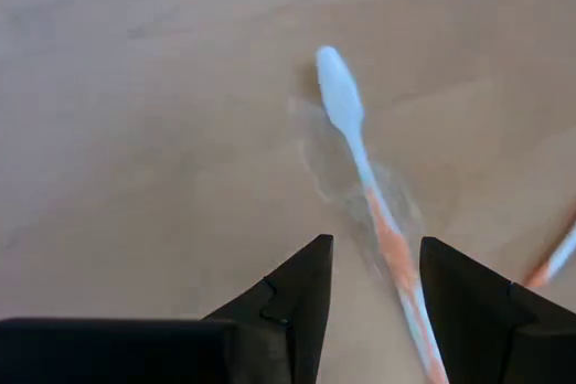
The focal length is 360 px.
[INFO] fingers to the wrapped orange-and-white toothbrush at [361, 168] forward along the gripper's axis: 0.05 m
